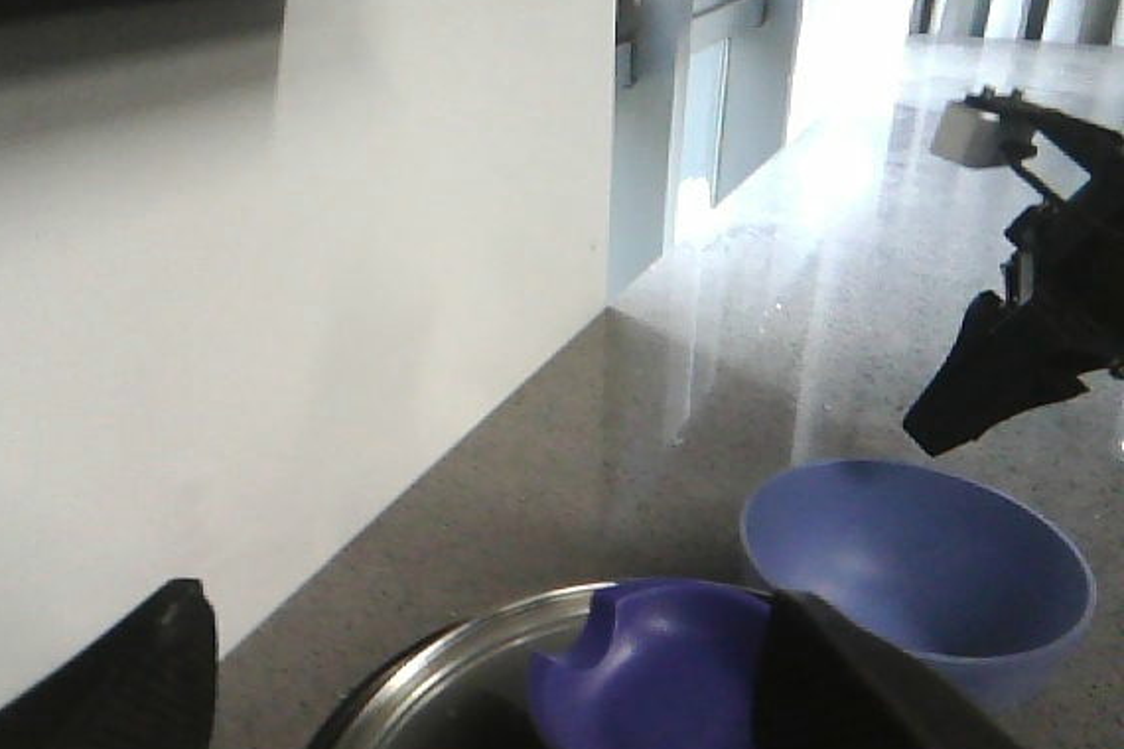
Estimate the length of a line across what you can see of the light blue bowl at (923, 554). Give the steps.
Actual span ≈ 15.1 cm
Edges: (771, 479), (1076, 645)
Apparent span = √((1076 - 771)² + (645 - 479)²) = 347 px
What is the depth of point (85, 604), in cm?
39.3
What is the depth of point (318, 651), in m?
0.475
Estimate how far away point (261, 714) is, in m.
0.440
